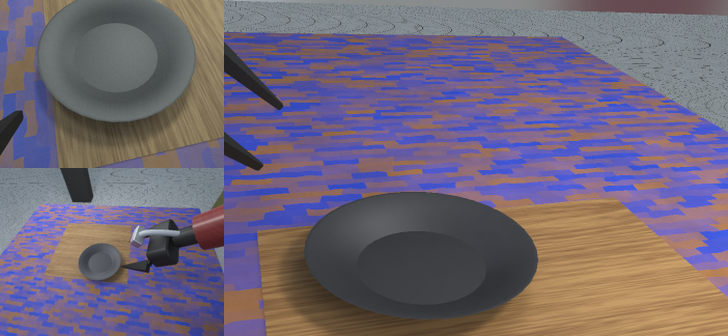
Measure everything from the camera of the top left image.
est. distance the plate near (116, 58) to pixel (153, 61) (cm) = 4.6
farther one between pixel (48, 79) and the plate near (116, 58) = plate near (116, 58)
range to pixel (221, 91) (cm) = 22.9
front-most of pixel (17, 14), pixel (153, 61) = pixel (153, 61)
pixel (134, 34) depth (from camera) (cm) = 26.2
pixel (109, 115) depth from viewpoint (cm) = 19.5
